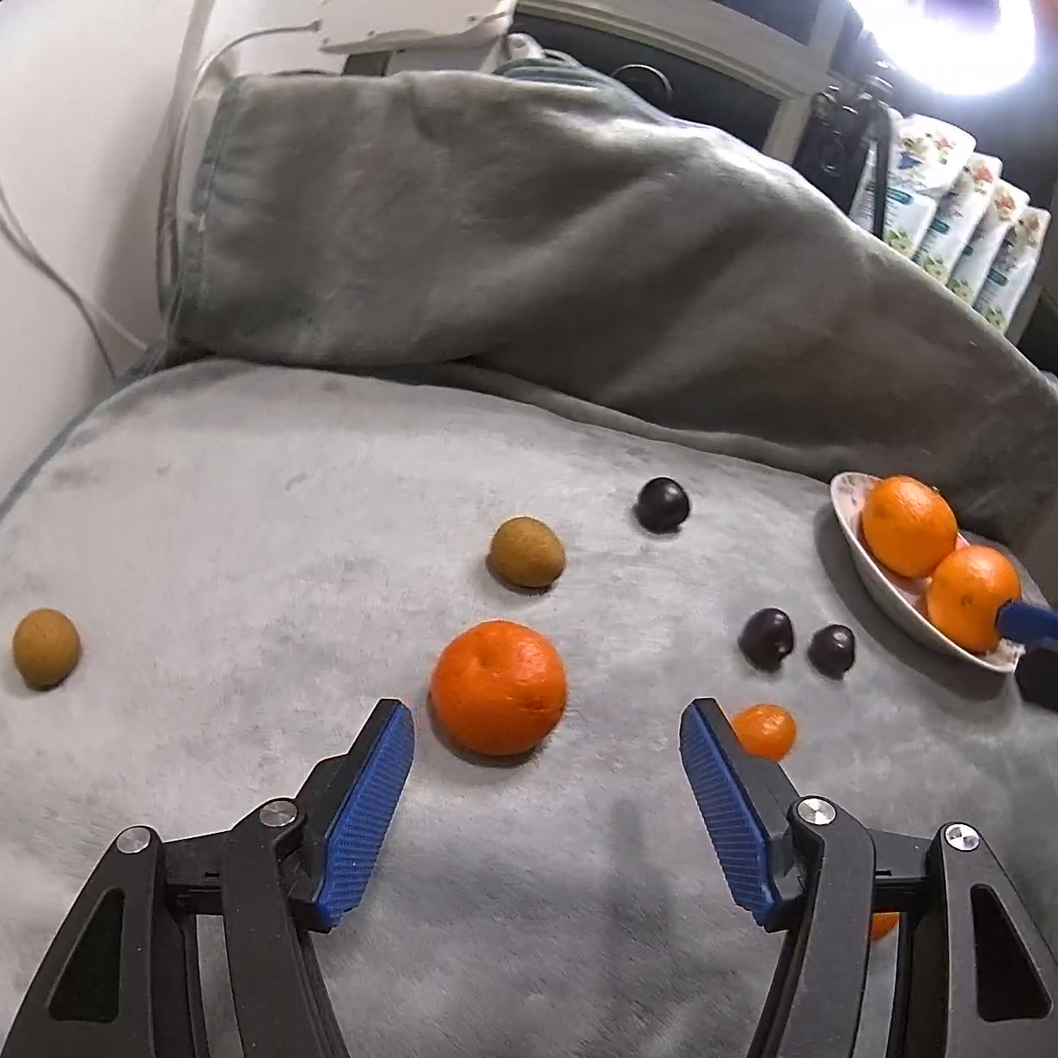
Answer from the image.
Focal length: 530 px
will need to grip the dark plum-like fruit at (660, 506), how wide is it
A rough figure will do.
Answer:
Close to 3 cm.
what is distance of the dark plum-like fruit at (660, 506) to the camera
A rough figure will do.
Answer:
Depth: 26 cm.
What distance is the grey blanket at (617, 266) from the camera at? A rough figure will do.
Answer:
The camera is 26 cm from the grey blanket at (617, 266).
